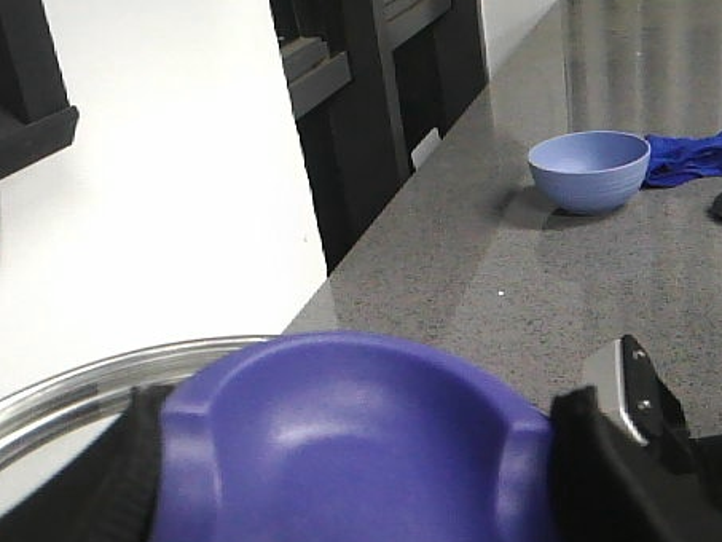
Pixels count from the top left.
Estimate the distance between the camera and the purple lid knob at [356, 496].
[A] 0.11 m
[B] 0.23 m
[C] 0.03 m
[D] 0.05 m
A
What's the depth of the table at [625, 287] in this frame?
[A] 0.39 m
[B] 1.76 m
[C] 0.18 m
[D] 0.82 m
D
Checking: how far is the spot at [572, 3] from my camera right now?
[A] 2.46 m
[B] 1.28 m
A
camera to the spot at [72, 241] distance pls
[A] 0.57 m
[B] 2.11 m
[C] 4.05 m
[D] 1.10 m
A
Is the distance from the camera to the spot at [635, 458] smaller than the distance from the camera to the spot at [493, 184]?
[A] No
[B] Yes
B
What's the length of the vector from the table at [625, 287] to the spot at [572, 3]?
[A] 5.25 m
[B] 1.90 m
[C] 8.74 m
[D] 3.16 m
B
